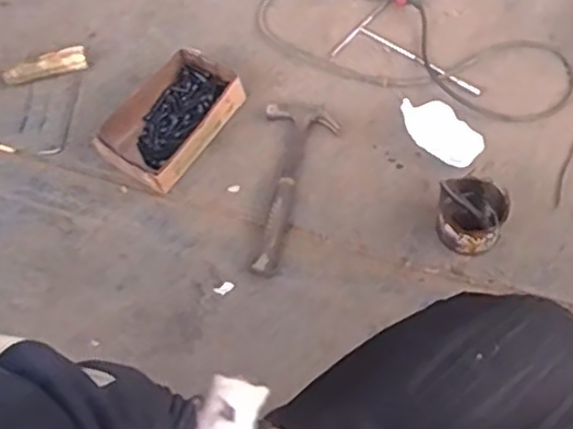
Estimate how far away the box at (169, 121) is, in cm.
113.7
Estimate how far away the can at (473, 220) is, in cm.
102.8
